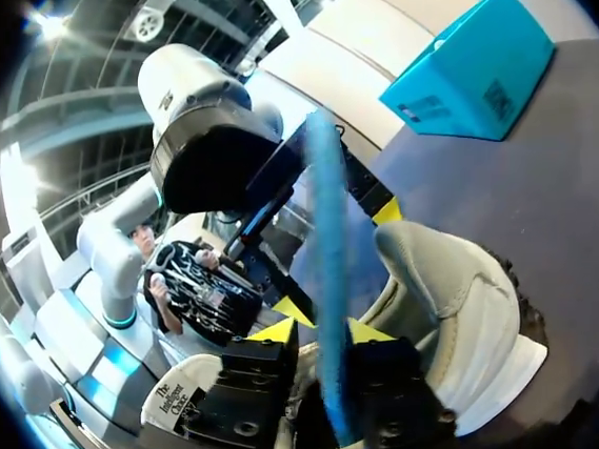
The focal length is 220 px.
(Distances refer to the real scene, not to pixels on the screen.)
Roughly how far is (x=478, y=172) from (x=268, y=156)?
0.811ft

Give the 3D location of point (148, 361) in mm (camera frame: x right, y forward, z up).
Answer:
(-462, 449, -388)

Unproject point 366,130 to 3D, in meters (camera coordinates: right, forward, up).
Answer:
(0.540, 1.666, 0.787)

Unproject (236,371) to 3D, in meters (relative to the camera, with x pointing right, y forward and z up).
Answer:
(-0.026, 0.069, -0.055)

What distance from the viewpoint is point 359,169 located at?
0.135m

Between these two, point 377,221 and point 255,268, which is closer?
point 377,221

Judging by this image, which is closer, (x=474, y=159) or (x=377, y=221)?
(x=377, y=221)

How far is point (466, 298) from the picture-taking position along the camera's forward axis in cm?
6.0

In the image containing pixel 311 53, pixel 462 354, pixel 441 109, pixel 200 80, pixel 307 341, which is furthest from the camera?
pixel 311 53

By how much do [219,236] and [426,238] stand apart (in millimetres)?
2860

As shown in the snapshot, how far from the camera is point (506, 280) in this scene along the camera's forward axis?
61 mm

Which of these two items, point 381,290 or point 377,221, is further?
point 381,290

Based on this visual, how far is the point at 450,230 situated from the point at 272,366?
0.229 m

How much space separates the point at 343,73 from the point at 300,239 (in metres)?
1.742

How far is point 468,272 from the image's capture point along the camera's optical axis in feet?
0.209

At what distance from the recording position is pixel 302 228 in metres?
2.350

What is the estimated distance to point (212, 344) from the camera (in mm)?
946

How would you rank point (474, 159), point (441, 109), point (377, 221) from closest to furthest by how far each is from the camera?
1. point (377, 221)
2. point (474, 159)
3. point (441, 109)

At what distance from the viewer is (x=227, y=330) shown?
0.993 meters

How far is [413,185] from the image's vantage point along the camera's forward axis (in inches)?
14.04

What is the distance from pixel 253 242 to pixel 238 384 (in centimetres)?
13.0

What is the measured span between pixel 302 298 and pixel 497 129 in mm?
307

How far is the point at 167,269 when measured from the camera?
1.037m
